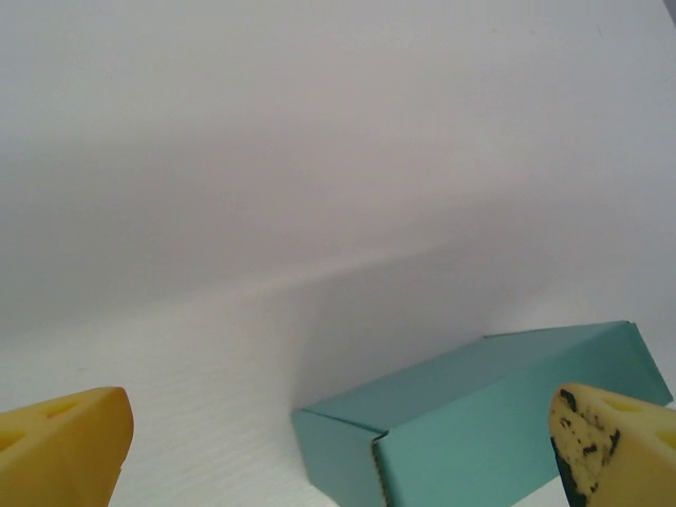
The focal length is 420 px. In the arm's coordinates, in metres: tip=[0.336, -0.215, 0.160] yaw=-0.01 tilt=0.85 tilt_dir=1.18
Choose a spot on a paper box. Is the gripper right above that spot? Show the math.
Paper box: pixel (496, 391)
Spot straight below the gripper: (236, 396)
Gap right in the picture ≈ 0.085 m
Gap up in the picture ≈ 0.003 m
Picture right, in the arm's axes = (cos(yaw), sin(yaw)) = (cos(-0.01), sin(-0.01)) = (1.000, -0.010)
Picture up, in the arm's axes = (-sin(yaw), cos(yaw)) = (0.010, 1.000)
Move = gap right × picture right + gap up × picture up = 0.085 × (1.000, -0.010) + 0.003 × (0.010, 1.000) = (0.085, 0.002) m
New position = tip + move = (0.336, -0.215) + (0.085, 0.002) = (0.421, -0.213) m
Length of the move = √(0.085² + 0.002²) = 0.085 m
Lined up (within 0.02 m)? 0.085 ≥ 0.02, so no
